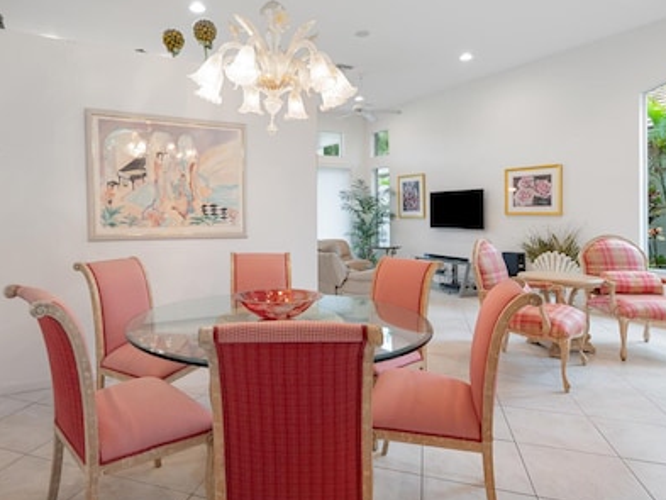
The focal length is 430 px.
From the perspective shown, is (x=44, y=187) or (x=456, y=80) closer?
(x=44, y=187)

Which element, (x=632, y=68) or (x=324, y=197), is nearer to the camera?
(x=632, y=68)

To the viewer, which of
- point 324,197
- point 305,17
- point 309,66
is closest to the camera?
point 309,66

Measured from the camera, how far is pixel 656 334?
15.3ft

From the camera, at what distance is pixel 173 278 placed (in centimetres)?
322

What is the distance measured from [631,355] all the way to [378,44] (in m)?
3.91

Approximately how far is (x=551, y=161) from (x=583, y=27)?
164cm

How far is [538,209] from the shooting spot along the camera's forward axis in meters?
6.06

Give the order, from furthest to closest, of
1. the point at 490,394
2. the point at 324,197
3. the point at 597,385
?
the point at 324,197 → the point at 597,385 → the point at 490,394

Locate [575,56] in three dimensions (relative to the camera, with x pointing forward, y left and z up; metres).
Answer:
(5.45, -2.91, 2.39)

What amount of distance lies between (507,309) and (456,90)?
6.09 m

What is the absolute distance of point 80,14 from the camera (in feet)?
12.1

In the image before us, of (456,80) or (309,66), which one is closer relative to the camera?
(309,66)

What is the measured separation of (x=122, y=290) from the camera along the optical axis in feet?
7.66

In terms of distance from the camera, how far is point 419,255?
786cm

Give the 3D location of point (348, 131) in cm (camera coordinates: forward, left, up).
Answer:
(845, -26, 238)

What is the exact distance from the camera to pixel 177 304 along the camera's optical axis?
2.47 m

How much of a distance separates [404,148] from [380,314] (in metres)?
6.09

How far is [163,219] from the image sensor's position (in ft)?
10.2

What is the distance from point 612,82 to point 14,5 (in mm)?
6360

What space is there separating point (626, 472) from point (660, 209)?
3970mm

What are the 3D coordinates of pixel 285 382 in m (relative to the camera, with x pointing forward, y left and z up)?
(1.18, 0.14, -0.34)

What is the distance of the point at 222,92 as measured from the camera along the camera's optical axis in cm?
336
